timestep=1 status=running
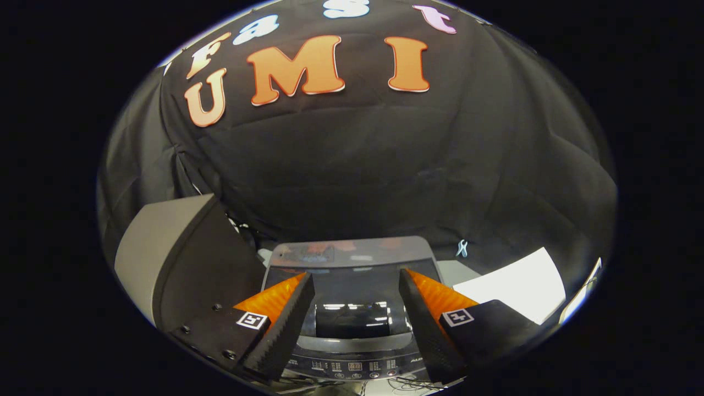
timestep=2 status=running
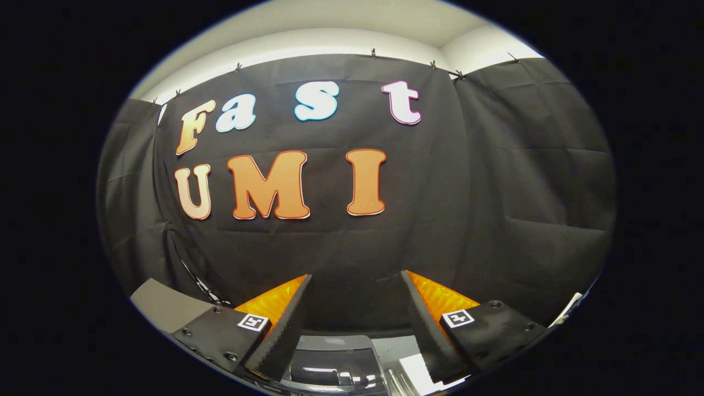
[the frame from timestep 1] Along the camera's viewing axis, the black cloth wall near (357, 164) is 76 cm out.
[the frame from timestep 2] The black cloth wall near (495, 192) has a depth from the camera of 70 cm.
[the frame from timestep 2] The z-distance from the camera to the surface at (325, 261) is 80 cm.
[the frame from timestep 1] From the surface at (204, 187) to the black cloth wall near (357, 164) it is 96 cm.
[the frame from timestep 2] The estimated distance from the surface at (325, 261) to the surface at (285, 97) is 91 cm.
